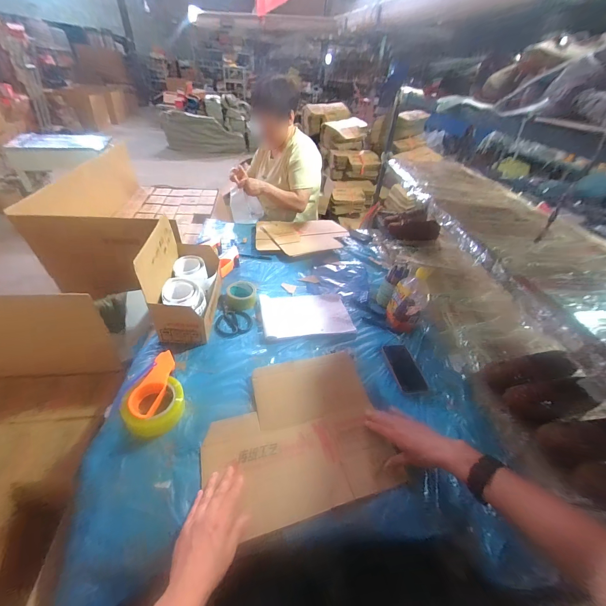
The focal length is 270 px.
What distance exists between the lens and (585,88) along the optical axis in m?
0.460

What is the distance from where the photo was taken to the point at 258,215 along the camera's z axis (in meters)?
1.516

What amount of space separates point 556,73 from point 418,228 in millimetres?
895

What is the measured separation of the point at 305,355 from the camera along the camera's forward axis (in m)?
0.749

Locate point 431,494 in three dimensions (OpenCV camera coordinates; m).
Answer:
(0.252, 0.374, 0.528)

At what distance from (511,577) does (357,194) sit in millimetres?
2673

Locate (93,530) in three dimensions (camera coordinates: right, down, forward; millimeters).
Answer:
(-353, 384, 458)

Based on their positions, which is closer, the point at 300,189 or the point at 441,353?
the point at 441,353

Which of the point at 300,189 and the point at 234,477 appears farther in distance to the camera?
the point at 300,189

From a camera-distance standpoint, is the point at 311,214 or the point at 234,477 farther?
the point at 311,214

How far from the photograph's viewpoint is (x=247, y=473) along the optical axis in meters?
0.513

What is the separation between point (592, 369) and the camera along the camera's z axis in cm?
47.1

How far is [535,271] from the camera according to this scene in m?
0.669

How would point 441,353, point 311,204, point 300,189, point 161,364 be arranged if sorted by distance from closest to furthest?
point 161,364 < point 441,353 < point 300,189 < point 311,204

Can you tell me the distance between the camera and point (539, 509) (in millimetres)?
374

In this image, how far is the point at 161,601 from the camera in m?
0.341

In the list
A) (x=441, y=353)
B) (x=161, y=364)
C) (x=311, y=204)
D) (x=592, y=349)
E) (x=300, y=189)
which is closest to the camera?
(x=592, y=349)

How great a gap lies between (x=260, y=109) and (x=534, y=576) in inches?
70.37

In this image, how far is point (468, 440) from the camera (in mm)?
634

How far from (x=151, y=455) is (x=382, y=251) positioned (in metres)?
1.190

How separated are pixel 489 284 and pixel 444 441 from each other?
78.5cm

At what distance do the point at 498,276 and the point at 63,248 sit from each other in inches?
52.71

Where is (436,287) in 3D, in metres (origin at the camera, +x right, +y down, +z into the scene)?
(0.607, -0.069, 1.228)
